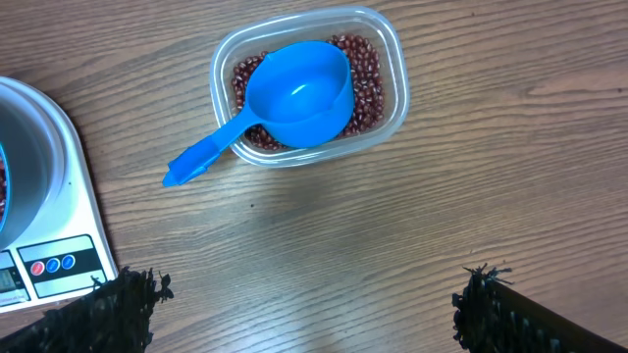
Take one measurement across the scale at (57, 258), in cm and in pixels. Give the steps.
True size ≈ 18.9 cm
Edge pixels: (58, 107), (58, 300)
Size in pixels = 300 - 107 = 193 px
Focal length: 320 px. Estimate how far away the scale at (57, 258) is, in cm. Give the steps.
Depth = focal length · true size / size in pixels = 320 · 18.9 / 193 = 31.3 cm
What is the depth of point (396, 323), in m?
0.363
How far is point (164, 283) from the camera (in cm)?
33.4
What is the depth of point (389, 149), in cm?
34.4
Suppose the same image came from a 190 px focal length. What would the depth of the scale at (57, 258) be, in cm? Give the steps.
Depth = focal length · true size / size in pixels = 190 · 18.9 / 193 = 18.6 cm
